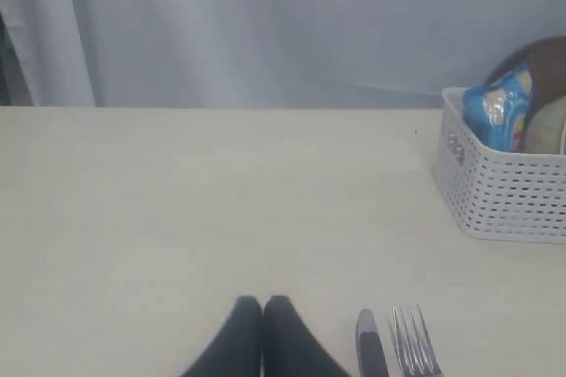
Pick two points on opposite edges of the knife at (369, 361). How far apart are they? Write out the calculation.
Real size: about 1.7 cm
Endpoints: (358, 364), (384, 358)
Apparent size = sqrt((384 - 358)^2 + (364 - 358)^2) = 27 px
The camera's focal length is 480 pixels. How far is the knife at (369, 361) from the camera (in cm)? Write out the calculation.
Distance from the camera = focal length * real size / apparent size = 480 * 1.7 / 27 = 30.2 cm
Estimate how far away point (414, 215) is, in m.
0.473
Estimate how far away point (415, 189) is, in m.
0.513
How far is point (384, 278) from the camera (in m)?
0.397
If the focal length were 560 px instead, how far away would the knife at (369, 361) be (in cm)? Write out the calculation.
Distance from the camera = focal length * real size / apparent size = 560 * 1.7 / 27 = 35.3 cm
